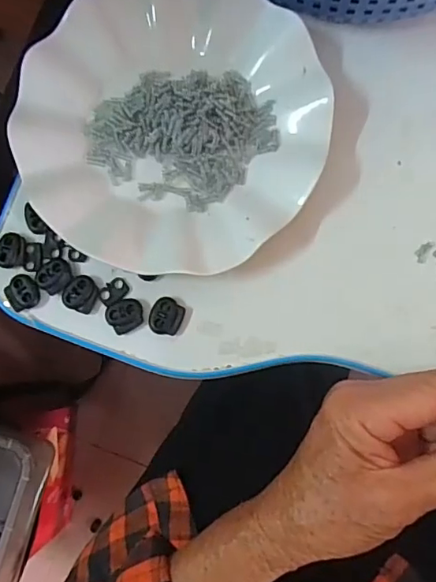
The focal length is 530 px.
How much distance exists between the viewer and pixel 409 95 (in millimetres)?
326

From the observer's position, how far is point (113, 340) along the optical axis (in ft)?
1.004

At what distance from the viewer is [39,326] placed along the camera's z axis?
1.030 ft

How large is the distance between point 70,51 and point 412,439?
299 mm

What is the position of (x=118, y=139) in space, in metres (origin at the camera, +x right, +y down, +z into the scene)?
(-0.061, -0.092, 0.319)

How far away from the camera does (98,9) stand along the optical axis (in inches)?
12.69

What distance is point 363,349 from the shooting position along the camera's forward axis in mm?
301

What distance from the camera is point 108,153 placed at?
321 millimetres

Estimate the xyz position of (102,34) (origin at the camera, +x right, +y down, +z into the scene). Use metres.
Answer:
(-0.072, -0.160, 0.326)

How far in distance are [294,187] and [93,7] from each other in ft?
0.554

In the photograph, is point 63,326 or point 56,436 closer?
point 63,326

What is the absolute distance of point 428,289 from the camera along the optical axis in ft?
0.998

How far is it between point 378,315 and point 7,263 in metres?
0.221

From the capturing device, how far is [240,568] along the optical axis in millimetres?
276

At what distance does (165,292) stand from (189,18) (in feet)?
0.566

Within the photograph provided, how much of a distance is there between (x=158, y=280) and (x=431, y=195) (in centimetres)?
16.8

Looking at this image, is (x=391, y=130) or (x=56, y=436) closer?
(x=391, y=130)

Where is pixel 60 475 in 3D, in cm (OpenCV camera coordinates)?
(-25.1, 29.3, 84.0)

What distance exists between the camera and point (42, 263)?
1.040 feet

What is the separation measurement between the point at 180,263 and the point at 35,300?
0.306ft
